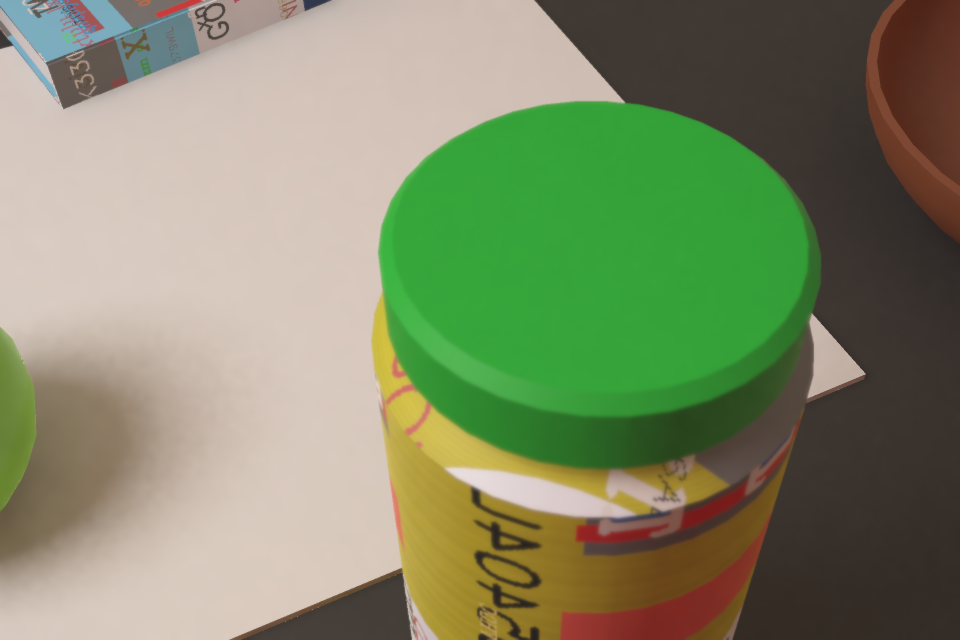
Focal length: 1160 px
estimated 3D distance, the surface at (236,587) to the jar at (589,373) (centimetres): 17.9
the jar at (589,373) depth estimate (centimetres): 13.8
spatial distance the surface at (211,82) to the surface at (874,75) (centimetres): 23.0
